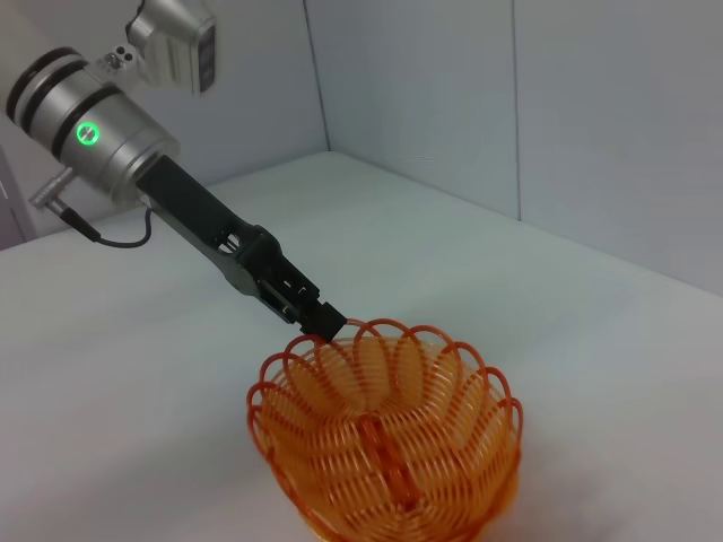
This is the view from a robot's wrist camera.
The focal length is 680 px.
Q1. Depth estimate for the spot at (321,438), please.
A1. Approximately 16 inches.

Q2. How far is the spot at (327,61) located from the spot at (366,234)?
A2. Straight line: 12 inches.

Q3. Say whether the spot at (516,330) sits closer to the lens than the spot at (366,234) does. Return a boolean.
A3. True

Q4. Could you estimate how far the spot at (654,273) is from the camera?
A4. The spot at (654,273) sits about 21 inches away.

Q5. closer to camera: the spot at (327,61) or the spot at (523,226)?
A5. I'd say the spot at (523,226).

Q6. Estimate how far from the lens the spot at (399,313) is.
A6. 21 inches or so.

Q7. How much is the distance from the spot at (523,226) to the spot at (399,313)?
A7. About 7 inches apart.

